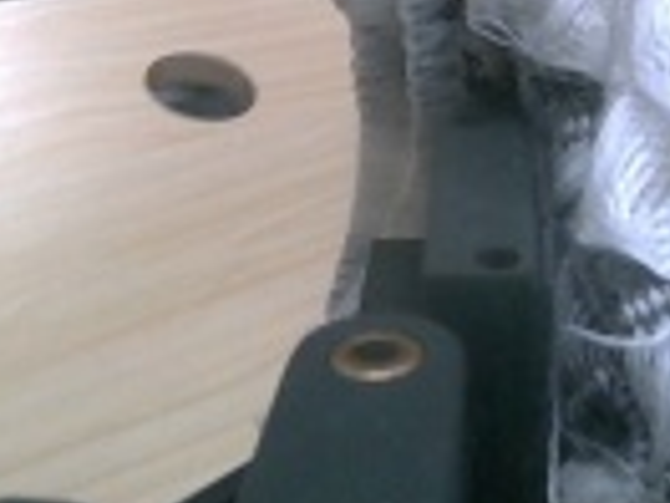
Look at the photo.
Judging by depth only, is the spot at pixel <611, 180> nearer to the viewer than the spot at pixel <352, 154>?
Yep
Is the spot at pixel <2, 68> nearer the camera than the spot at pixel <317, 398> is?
Nope
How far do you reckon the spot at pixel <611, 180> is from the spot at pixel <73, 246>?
Approximately 35.9cm
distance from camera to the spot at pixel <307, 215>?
Approximately 46.4cm
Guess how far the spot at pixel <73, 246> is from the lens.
Approximately 42.2cm
